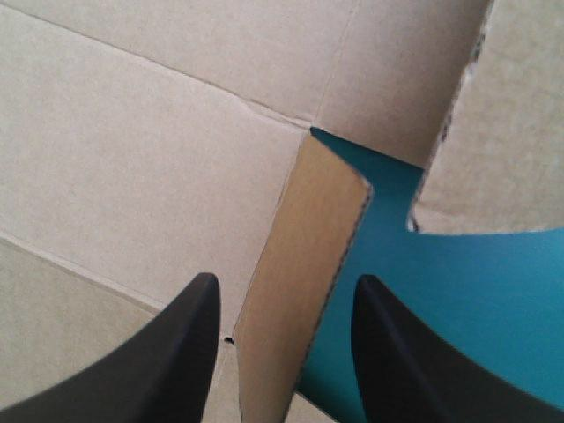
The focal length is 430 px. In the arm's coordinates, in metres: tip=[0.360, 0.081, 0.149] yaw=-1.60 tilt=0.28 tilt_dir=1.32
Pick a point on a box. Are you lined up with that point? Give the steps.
Box: pixel (159, 152)
Spot straight below the gripper: (326, 224)
Gap right in the picture ≈ -0.075 m
Gap up in the picture ≈ 0.025 m
Picture right, in the arm's axes = (cos(yaw), sin(yaw)) = (cos(-1.60), sin(-1.60)) = (-0.029, -1.000)
Picture up, in the arm's axes = (-sin(yaw), cos(yaw)) = (1.000, -0.029)
Move = gap right × picture right + gap up × picture up = -0.075 × (-0.029, -1.000) + 0.025 × (1.000, -0.029) = (0.027, 0.074) m
New position = tip + move = (0.360, 0.081) + (0.027, 0.074) = (0.387, 0.155) m
Distance to move = √(0.027² + 0.074²) = 0.079 m
Lined up (within 0.02 m)? 0.079 ≥ 0.02, so no
